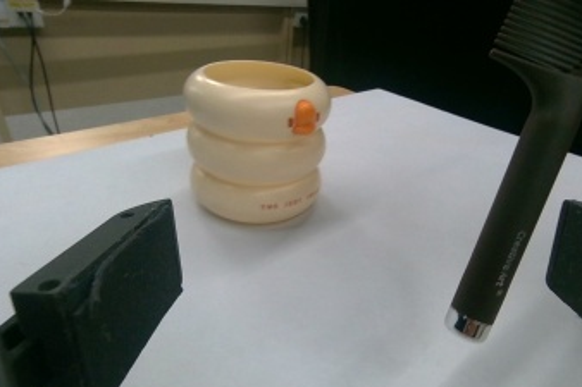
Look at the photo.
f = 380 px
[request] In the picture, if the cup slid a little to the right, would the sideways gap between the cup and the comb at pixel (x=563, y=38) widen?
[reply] no
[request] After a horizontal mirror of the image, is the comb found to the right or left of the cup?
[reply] left
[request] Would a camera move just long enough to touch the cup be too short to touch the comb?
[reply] no
